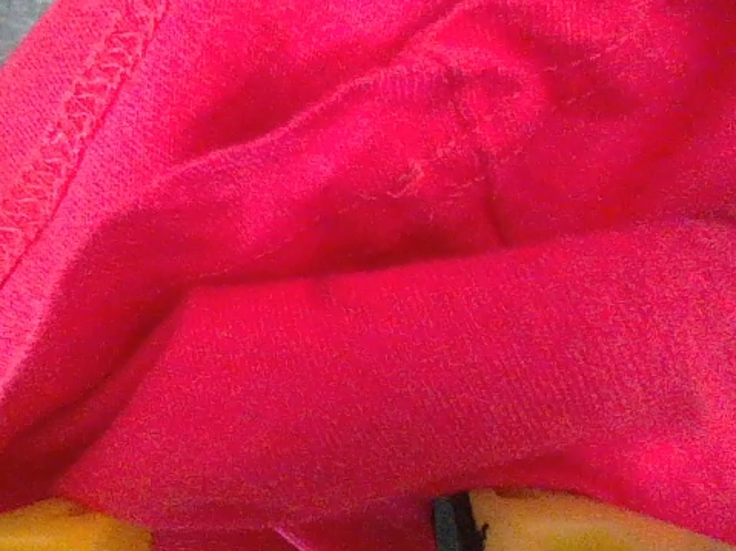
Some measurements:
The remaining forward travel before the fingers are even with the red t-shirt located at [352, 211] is 0.8 centimetres.
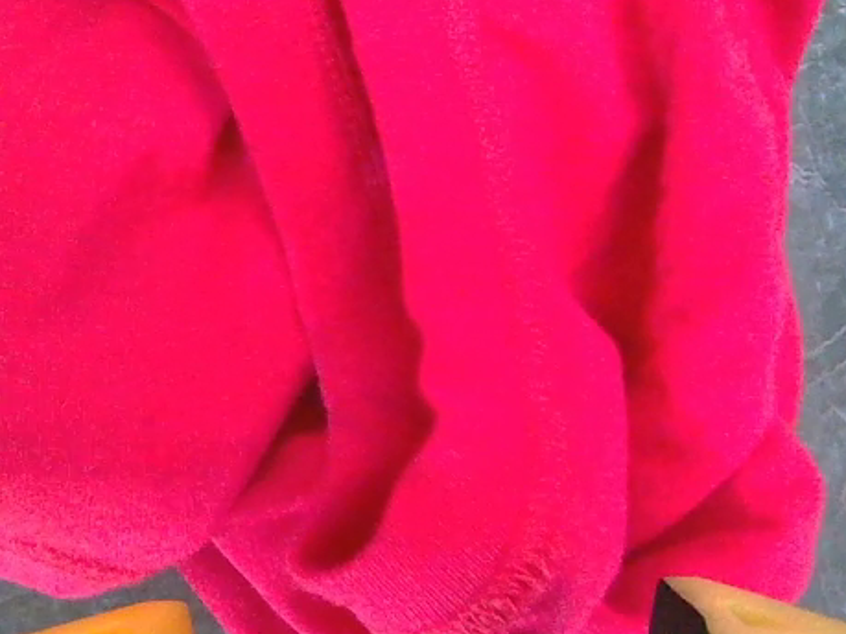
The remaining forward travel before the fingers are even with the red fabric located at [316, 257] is 4.3 centimetres.
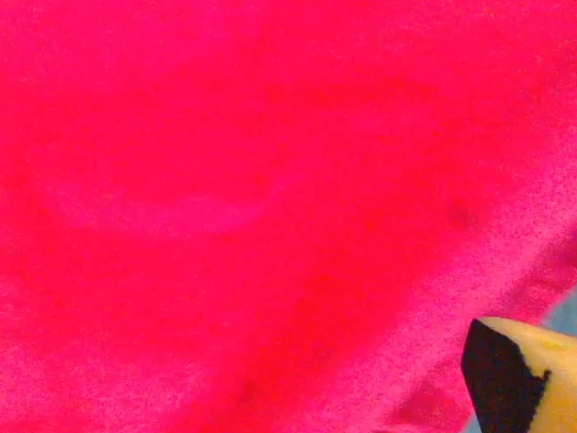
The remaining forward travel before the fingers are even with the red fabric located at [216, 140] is 14.9 centimetres.
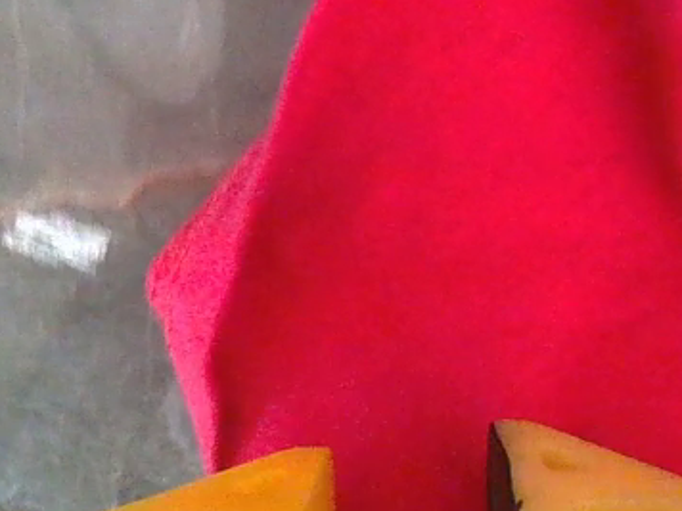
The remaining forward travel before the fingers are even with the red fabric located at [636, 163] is 3.5 centimetres.
